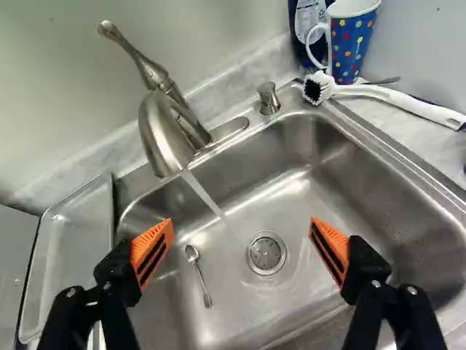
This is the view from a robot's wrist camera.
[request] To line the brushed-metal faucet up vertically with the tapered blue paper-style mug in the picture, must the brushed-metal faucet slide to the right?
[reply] yes
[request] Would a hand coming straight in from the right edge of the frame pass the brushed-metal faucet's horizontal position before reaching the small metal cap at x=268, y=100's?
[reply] no
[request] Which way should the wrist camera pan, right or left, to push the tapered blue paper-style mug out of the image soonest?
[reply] left
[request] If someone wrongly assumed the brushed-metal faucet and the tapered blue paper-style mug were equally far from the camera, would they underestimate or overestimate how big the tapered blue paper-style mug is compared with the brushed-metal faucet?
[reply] underestimate
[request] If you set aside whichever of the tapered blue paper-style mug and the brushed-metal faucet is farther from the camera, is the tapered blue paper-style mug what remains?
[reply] no
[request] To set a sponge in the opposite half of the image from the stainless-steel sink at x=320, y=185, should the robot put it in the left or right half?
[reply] left
